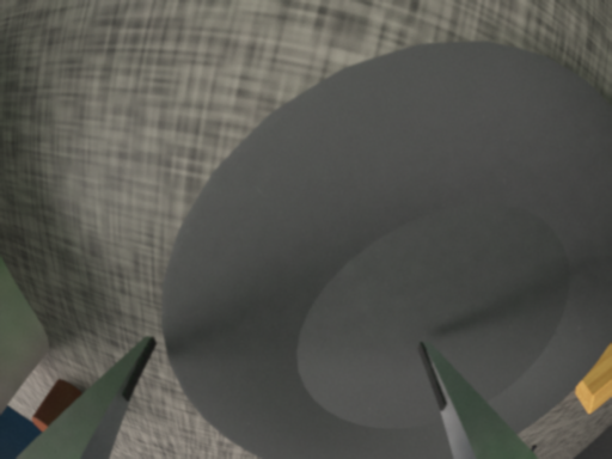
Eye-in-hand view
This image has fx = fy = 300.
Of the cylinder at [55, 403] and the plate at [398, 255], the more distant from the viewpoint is the cylinder.
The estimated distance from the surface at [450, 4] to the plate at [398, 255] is 8.6 cm.
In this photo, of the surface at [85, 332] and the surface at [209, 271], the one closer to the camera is the surface at [209, 271].
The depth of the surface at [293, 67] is 8.0 cm.
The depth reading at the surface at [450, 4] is 6.9 cm.
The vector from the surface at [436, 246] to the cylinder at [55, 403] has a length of 24.4 cm.
